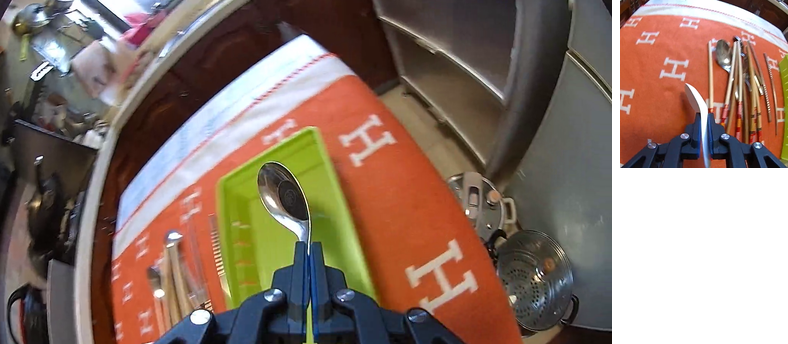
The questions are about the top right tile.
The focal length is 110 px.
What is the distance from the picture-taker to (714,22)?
0.880 feet

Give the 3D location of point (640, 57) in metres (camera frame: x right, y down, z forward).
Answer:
(-0.127, -0.056, 0.181)

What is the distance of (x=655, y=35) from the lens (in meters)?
0.209

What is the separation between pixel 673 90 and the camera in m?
0.172

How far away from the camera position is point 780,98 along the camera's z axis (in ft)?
0.725

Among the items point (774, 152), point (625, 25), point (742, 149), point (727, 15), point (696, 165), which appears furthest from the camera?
point (727, 15)

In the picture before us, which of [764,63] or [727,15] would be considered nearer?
[764,63]

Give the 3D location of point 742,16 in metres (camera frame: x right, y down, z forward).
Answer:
(0.155, -0.276, 0.340)

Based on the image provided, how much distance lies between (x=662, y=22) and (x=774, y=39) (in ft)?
1.346

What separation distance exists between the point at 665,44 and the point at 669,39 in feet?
0.054

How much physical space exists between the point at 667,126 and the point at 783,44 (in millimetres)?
517

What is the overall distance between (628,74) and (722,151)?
197 millimetres

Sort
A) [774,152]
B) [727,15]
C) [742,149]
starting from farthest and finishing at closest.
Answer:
1. [727,15]
2. [774,152]
3. [742,149]

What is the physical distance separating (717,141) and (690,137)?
0.022 m

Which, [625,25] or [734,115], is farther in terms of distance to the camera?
[625,25]

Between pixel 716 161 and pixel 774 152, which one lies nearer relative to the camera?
pixel 716 161

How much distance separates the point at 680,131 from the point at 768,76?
0.243 m

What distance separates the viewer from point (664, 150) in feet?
0.202

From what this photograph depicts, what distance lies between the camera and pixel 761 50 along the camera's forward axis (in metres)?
0.270

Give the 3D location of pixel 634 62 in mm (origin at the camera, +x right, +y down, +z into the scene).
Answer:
(-138, -45, 174)

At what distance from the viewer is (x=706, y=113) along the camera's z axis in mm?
115

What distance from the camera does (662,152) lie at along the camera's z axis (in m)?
0.060

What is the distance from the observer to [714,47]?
0.748ft
